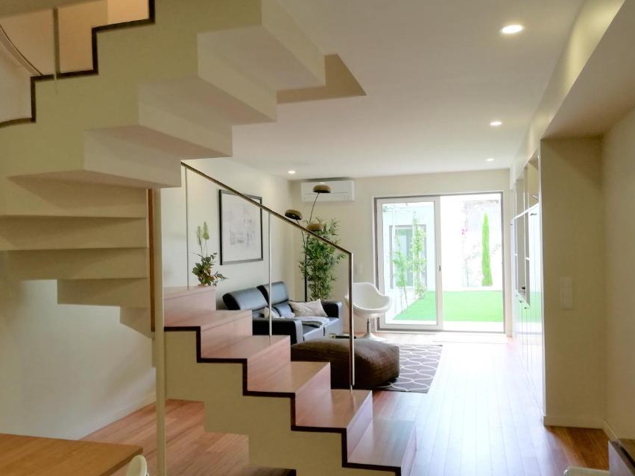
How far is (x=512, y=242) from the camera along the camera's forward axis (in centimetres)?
777

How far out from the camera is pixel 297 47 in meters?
2.70

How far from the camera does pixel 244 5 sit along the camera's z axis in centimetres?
228

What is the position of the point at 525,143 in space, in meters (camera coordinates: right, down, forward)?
(2.15, -0.98, 5.90)

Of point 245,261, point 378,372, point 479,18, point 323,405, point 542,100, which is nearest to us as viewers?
point 479,18

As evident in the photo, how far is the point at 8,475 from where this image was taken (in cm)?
166

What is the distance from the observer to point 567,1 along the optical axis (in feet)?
8.79

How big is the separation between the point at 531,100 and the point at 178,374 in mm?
3357

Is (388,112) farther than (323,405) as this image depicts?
Yes

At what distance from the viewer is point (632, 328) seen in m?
3.57

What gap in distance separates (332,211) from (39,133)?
273 inches

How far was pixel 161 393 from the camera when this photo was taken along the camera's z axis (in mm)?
3292

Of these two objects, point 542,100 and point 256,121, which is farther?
point 542,100

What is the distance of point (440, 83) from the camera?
3.95 metres

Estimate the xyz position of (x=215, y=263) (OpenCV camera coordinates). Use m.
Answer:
(-1.18, 0.29, 6.36)

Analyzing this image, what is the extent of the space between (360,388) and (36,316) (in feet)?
9.83

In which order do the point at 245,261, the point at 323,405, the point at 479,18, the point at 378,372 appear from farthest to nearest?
the point at 245,261, the point at 378,372, the point at 323,405, the point at 479,18

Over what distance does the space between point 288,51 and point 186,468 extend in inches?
104

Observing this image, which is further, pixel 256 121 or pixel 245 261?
pixel 245 261

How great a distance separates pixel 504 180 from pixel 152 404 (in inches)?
239

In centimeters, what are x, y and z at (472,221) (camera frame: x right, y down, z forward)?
(248, -26, 903)

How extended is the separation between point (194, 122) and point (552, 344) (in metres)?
3.25

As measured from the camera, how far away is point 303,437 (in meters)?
3.06
